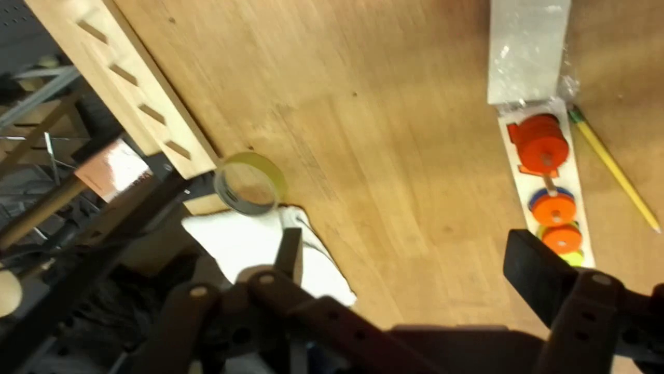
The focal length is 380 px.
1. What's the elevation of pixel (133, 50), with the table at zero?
0.017m
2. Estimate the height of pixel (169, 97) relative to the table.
0.019m
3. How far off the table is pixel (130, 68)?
0.017m
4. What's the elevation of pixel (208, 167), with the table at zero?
0.022m
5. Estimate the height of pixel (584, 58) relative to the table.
0.000m
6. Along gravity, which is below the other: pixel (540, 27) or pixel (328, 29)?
pixel (328, 29)
